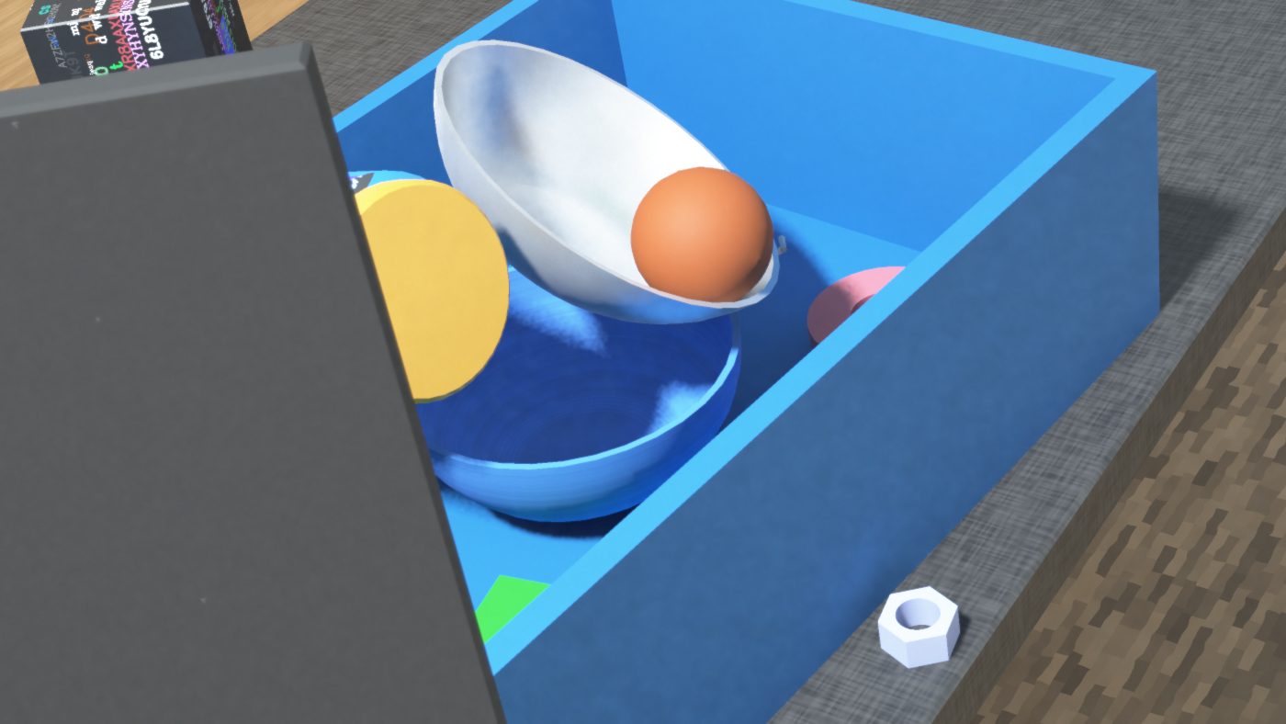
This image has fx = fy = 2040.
<question>camera to the bowl at column 581, row 409 longer than camera to the nut at column 922, row 640? Reply YES or NO.</question>
<answer>YES.</answer>
<question>From where this photo was taken, how far away is the ball at column 702, row 235 in cm? Tell me briefly.</question>
<answer>78.0 cm or so.</answer>
<question>distance from camera to the spot at column 724, row 30 in cm? Answer in a sentence.</question>
<answer>It's about 94.9 cm away.</answer>
<question>Is the spot at column 603, row 57 located more distant from the camera compared to the spot at column 1006, row 701? Reply YES or NO.</question>
<answer>NO.</answer>
<question>Can you tell how far the spot at column 1165, row 176 is from the camera in cm? Tell me briefly.</question>
<answer>About 96.7 cm from the camera.</answer>
<question>So how far away from us is the spot at column 702, row 480 in this picture in cm? Answer in a sentence.</question>
<answer>The spot at column 702, row 480 sits about 65.5 cm away.</answer>
<question>What's the camera depth reading for the spot at column 1020, row 279 in cm? Answer in a sentence.</question>
<answer>Its depth is about 77.7 cm.</answer>
<question>What depth would a depth sensor at the camera report for the spot at column 1257, row 211 in cm? Tell me briefly.</question>
<answer>93.2 cm from the camera.</answer>
